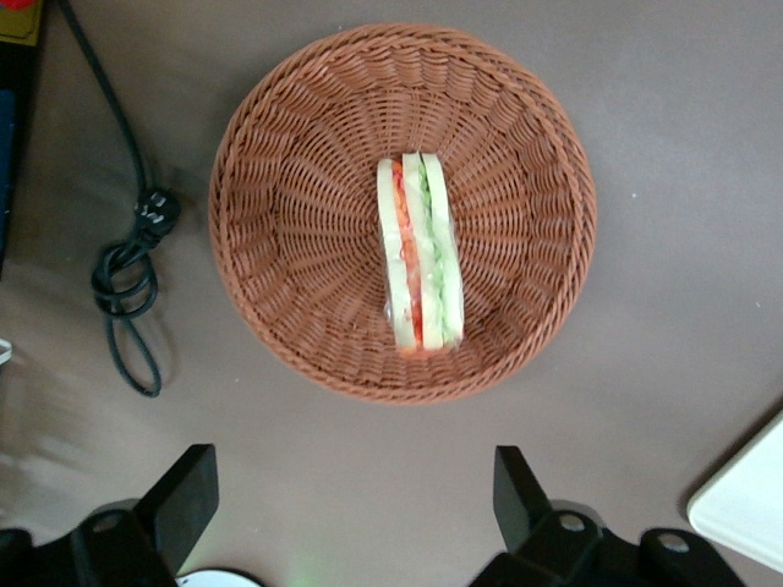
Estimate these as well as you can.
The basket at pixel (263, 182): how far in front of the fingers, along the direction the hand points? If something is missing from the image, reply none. 24.8cm
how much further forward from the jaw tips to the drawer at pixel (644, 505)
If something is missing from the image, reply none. none
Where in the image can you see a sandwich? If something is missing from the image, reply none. (420, 252)
